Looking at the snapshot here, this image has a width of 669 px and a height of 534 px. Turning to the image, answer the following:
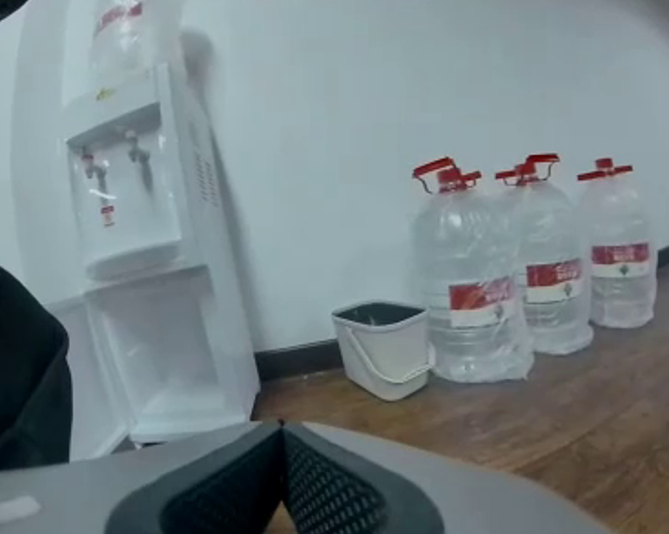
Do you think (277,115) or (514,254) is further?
(277,115)

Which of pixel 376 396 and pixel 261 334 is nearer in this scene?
pixel 376 396

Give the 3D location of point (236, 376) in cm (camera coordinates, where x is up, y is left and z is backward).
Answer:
(-23.6, 20.8, -53.7)

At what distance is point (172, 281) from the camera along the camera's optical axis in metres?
0.480

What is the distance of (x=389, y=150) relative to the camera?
2.749 ft

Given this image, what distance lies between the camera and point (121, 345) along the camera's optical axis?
0.473 meters

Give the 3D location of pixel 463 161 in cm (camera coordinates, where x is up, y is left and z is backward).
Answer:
(34.7, -42.9, -86.9)

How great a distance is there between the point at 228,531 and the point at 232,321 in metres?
0.598

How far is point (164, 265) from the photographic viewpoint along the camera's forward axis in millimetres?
458

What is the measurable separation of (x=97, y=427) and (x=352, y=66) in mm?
1216

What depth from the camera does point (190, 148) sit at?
531 millimetres

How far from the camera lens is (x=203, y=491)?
55mm

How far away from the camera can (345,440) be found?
0.089 m

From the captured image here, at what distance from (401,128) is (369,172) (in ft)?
0.608

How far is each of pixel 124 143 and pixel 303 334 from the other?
69.3 cm

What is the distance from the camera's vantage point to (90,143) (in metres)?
0.429

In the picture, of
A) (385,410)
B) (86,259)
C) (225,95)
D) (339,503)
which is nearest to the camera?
(339,503)

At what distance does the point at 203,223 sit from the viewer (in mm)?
537

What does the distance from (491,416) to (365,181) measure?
2.271ft

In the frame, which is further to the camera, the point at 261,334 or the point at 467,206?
the point at 261,334

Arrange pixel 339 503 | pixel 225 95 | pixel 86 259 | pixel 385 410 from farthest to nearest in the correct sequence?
pixel 225 95, pixel 385 410, pixel 86 259, pixel 339 503

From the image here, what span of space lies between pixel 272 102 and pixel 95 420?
975 millimetres

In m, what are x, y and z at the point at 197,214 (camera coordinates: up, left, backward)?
(0.111, 0.271, -0.507)
